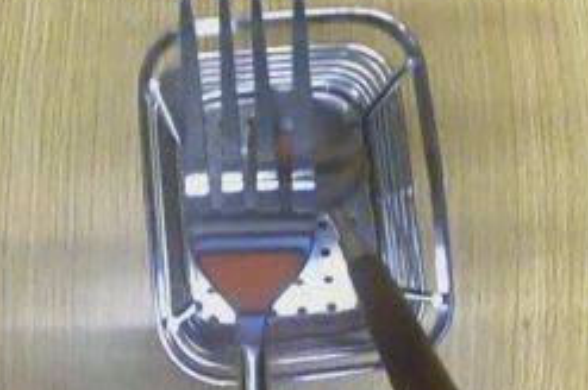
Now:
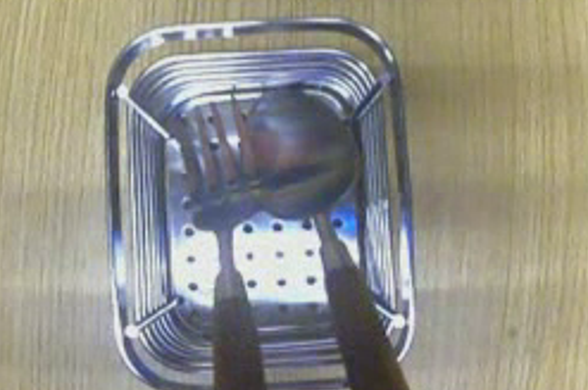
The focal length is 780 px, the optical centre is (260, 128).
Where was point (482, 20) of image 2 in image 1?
[476, 22]
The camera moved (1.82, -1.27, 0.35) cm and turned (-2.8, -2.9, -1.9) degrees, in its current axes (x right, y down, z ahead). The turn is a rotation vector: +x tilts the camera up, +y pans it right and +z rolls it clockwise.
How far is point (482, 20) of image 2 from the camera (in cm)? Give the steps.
Match in image 1: (476, 22)
Lens distortion: too large to triangulate
Depth ≈ 29.9 cm
